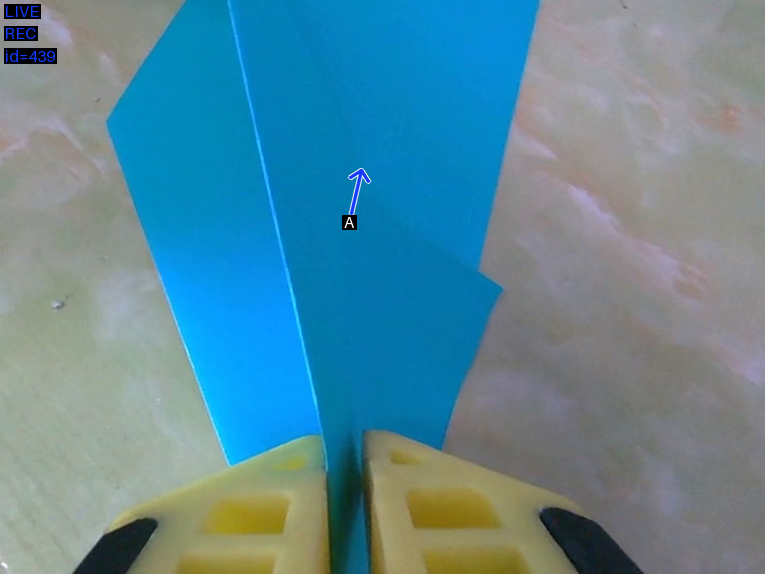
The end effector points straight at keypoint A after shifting four millimetres right and thirty-six millimetres up.
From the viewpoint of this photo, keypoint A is one hundred thirty-one millimetres away.
